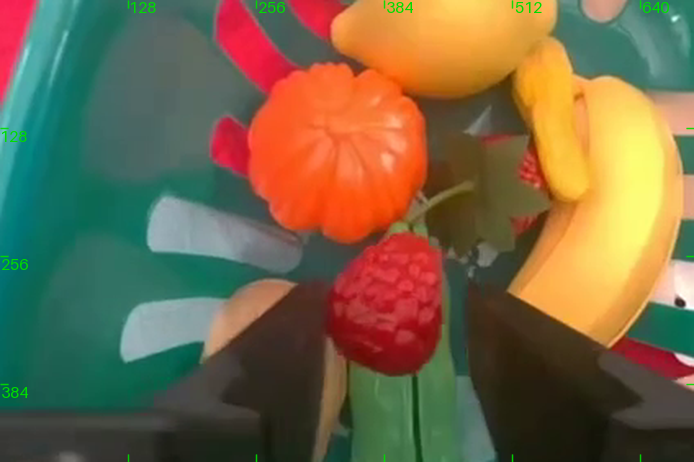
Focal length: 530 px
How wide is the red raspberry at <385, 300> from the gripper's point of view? approximately 21 mm
